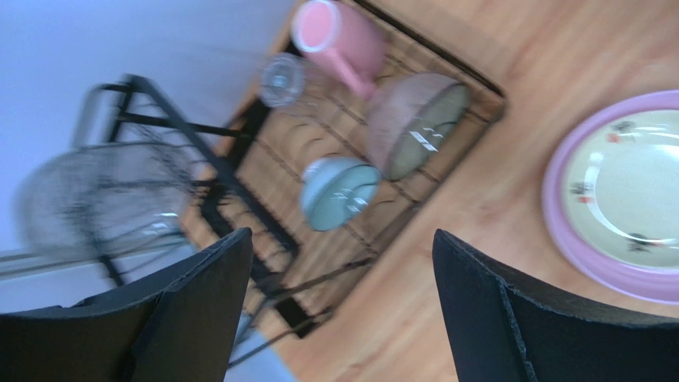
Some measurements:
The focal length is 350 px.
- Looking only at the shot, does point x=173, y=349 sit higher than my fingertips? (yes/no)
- No.
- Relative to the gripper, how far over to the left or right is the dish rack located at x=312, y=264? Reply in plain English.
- Something like 5.2 centimetres left.
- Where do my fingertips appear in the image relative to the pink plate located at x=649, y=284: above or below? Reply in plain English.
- In the image, the fingertips are above the pink plate located at x=649, y=284.
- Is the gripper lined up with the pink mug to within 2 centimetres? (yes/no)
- No.
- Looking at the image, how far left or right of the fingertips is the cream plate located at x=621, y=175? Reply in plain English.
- About 28.3 centimetres right.
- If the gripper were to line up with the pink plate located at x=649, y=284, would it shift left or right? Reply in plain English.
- Right.
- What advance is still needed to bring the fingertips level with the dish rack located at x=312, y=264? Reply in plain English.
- Something like 18.3 centimetres.
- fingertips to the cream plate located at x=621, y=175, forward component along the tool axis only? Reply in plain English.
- 16.0 centimetres more.
